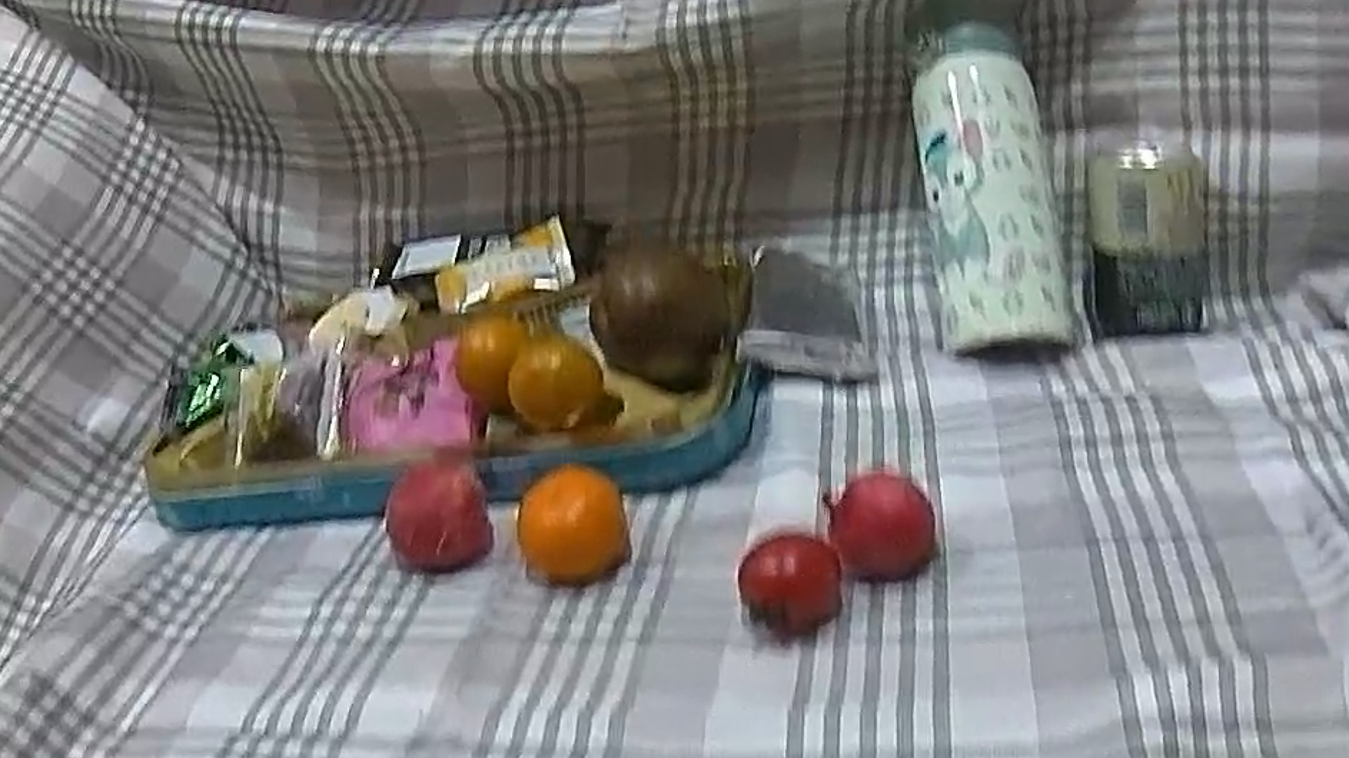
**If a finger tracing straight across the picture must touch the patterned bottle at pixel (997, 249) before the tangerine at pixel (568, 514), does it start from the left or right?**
right

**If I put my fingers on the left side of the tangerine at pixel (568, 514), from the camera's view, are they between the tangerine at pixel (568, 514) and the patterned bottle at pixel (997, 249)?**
no

